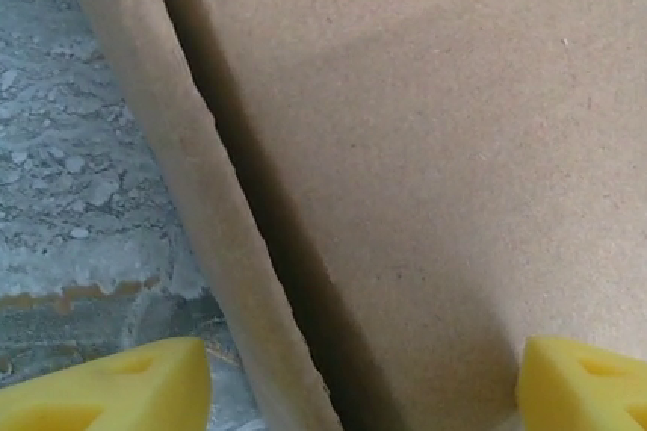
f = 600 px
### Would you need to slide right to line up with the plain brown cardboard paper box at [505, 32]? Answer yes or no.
yes

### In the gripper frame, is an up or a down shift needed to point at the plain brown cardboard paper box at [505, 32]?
up

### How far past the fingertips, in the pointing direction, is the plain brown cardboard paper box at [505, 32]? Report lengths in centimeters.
3.6

